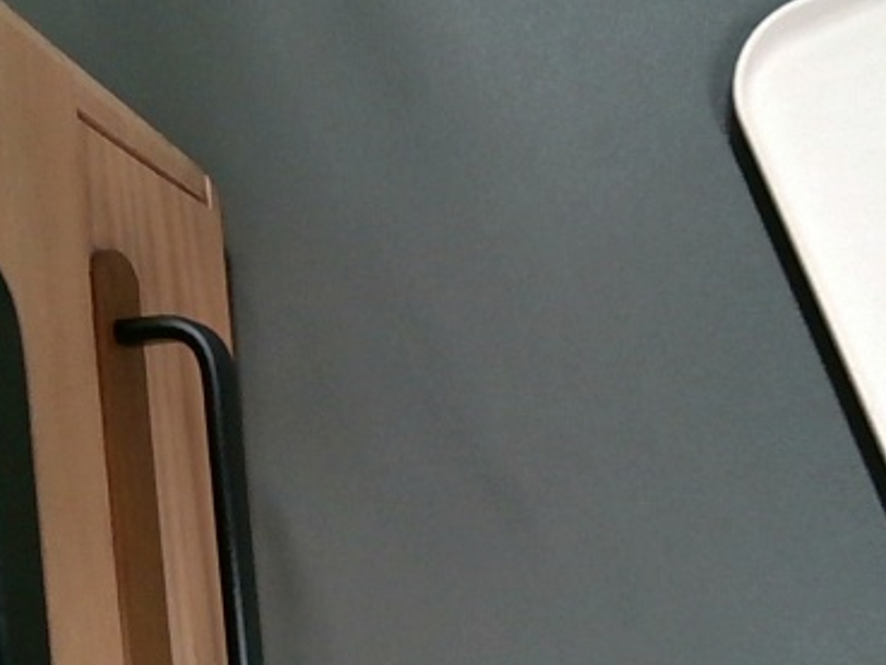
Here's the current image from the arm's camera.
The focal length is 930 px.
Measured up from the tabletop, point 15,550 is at 0.27 meters.
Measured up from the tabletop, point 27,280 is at 0.18 meters.
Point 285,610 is 0.00 meters above the tabletop.
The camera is 0.38 meters above the tabletop.
